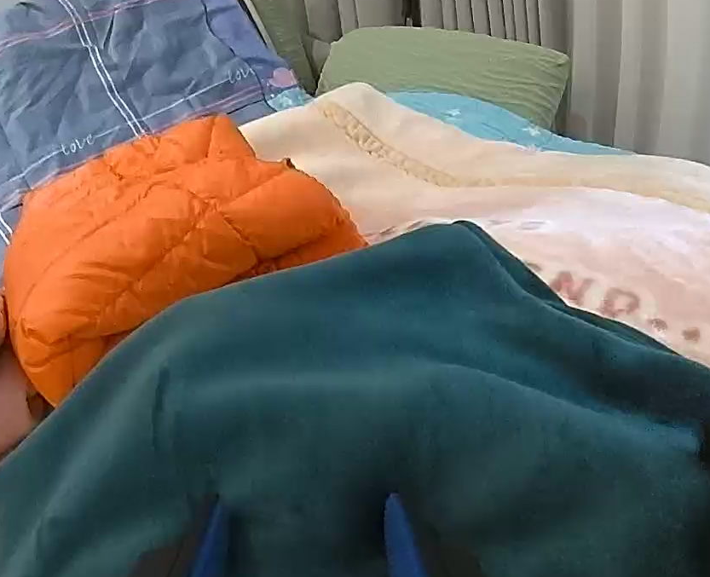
**Ranking the spot at pixel (447,155) and the spot at pixel (452,25) by distance from the camera, which comes out farther? Answer in a sentence.**
The spot at pixel (452,25) is the more distant one.

**depth from camera for the spot at pixel (77,52)
(in centimeters) Tell me briefly.**
Depth: 87.6cm.

**What is the distance between the camera and the spot at pixel (250,337) (centimeters)? Answer in a sentence.**
It's 15.9cm away.

**Is the spot at pixel (626,304) nearer to the camera than the spot at pixel (247,417), or the other way round? Tell me briefly.**
The spot at pixel (247,417), by the look of it.

**Compute the depth of the spot at pixel (483,331) in camera coordinates. (in centimeters) Tell me briefly.**
Looks like 17.7cm.

**Find the distance between the spot at pixel (626,304) and the spot at pixel (483,331). (in centimeters) Tell me briefly.**
16.7cm or so.

**How far from the spot at pixel (77,52) is the spot at pixel (247,417) (centimeters)? Answer in a sentence.**
They're about 104.4cm apart.

